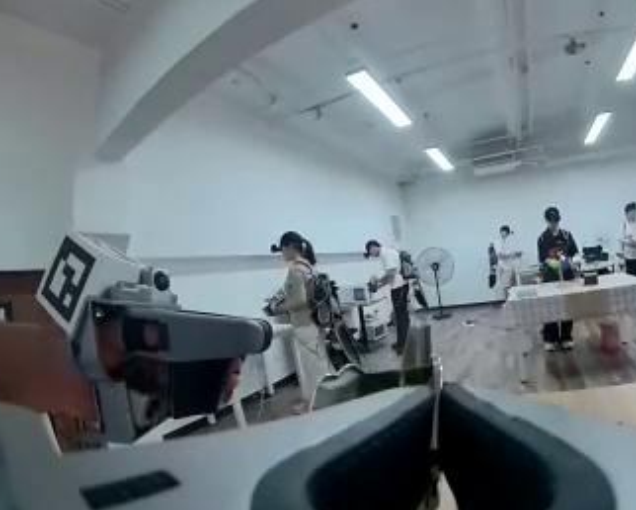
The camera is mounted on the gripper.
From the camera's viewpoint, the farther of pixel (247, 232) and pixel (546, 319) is pixel (247, 232).
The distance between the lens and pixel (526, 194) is 14.8 ft.
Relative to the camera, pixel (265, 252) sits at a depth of 11.4 ft.
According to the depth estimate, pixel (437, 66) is 8.9 ft from the camera.
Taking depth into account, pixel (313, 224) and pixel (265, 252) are 2.9 ft apart.
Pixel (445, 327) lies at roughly 15.1 ft from the camera.
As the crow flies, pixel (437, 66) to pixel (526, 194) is 10.9 ft.
